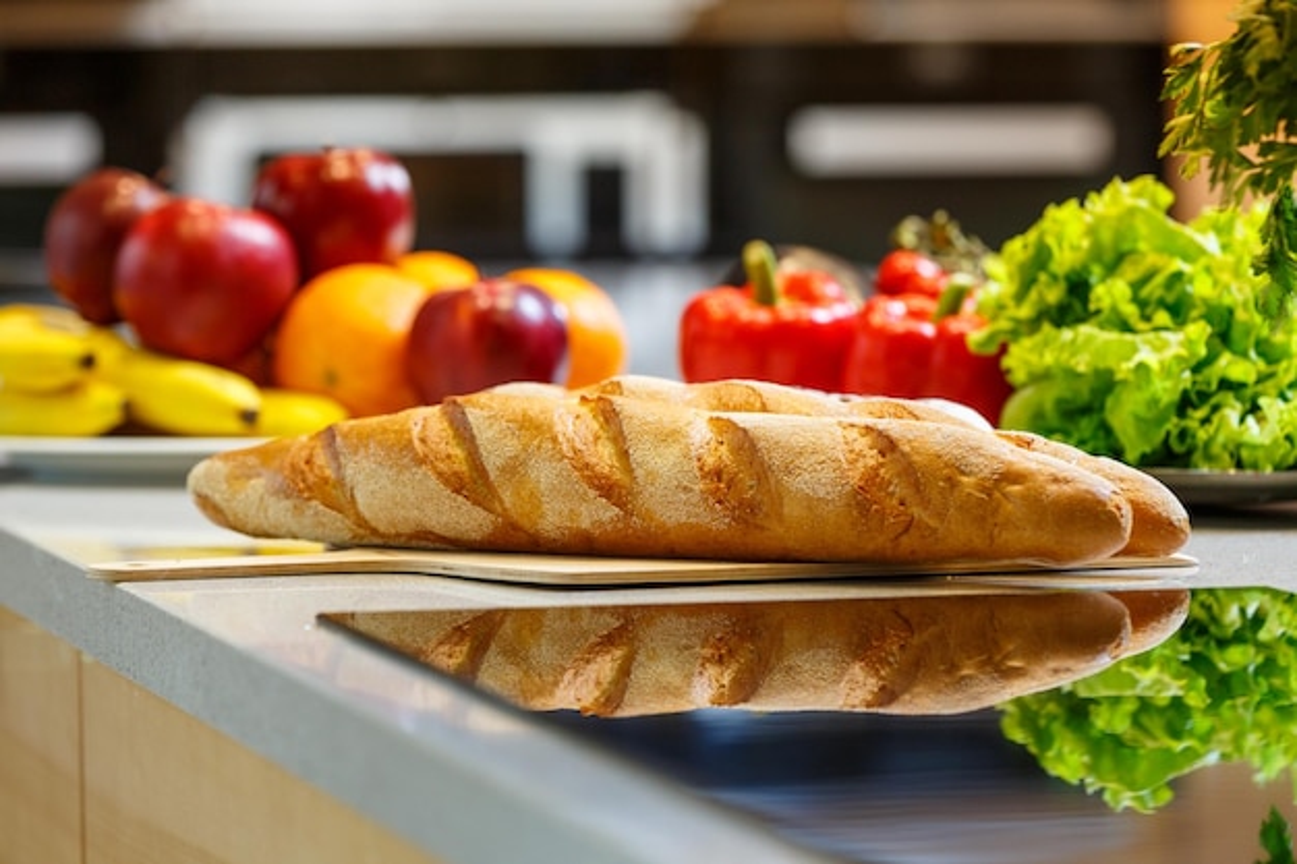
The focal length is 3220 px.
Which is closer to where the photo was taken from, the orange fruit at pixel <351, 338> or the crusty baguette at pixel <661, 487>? crusty baguette
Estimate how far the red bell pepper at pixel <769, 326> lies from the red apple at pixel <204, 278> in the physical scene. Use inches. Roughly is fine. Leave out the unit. 10
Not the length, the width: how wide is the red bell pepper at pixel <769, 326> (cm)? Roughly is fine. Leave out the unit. 8
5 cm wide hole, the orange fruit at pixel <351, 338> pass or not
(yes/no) No
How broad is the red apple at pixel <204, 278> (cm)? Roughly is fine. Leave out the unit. 8
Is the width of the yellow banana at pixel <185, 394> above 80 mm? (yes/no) No
